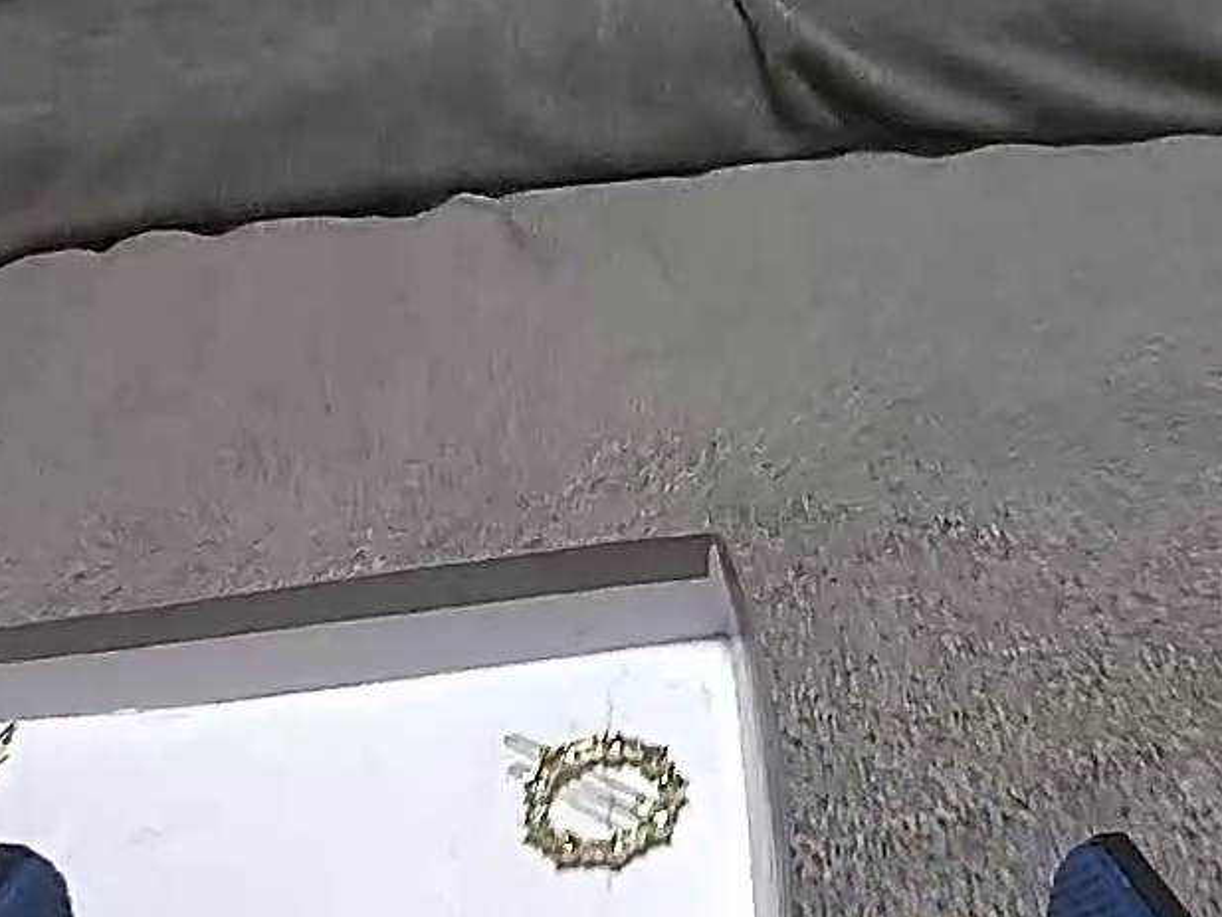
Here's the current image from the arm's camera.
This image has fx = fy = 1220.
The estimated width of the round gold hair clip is 4.1 centimetres.
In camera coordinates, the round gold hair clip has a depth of 29.9 centimetres.
